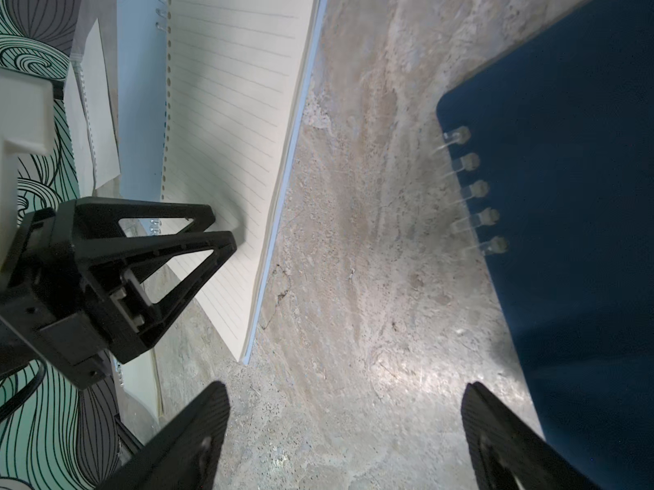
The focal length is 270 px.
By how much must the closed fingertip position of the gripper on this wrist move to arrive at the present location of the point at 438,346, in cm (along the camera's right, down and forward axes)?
(4.5, -0.8, 2.5)

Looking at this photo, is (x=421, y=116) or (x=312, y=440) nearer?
(x=421, y=116)

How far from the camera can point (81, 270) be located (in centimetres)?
14.5

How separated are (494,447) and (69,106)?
0.83 metres

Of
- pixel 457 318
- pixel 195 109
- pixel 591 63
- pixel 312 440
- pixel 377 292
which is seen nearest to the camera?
pixel 591 63

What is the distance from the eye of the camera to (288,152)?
0.555 feet

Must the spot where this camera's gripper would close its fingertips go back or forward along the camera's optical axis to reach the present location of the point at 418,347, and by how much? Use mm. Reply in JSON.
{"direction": "forward", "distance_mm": 32}

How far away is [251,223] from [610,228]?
187mm

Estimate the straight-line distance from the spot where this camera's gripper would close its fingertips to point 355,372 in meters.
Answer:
0.06

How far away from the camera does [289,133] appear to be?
0.17 meters

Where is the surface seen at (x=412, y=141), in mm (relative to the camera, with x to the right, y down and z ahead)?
(38, -42, 118)

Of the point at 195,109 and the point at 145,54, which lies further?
the point at 145,54

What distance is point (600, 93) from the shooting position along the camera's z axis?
76 millimetres

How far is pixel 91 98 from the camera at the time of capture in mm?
466

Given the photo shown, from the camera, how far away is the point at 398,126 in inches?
4.78

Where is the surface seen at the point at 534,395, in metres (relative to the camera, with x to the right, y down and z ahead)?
(0.075, 0.050, 0.096)

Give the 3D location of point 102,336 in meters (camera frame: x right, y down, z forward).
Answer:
(-0.125, 0.048, 0.160)

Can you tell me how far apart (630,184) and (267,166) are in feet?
0.56

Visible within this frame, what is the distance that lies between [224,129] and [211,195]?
2.10 inches

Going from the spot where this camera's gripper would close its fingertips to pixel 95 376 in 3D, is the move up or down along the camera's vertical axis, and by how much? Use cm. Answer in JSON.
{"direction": "down", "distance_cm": 2.1}

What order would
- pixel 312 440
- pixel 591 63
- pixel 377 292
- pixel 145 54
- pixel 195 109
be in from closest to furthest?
pixel 591 63 → pixel 377 292 → pixel 312 440 → pixel 195 109 → pixel 145 54

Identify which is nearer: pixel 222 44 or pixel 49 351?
pixel 49 351

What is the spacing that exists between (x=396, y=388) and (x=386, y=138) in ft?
0.37

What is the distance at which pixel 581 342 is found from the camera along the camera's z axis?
0.280 feet

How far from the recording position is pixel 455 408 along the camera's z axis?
0.12 metres

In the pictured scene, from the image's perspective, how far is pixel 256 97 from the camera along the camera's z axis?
0.18 m

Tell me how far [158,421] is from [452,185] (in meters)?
0.49
